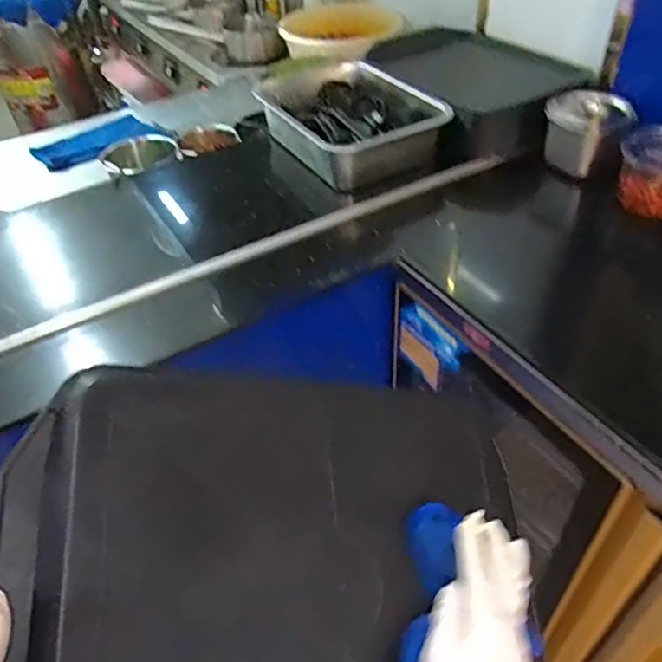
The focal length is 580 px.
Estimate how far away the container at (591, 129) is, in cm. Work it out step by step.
Edge pixels: (547, 122), (637, 122)
Actual span ≈ 15.5 cm
Apparent span = 637 - 547 = 90 px
Distance from the camera = focal length * actual span / apparent span = 580 * 15.5 / 90 = 99.9 cm
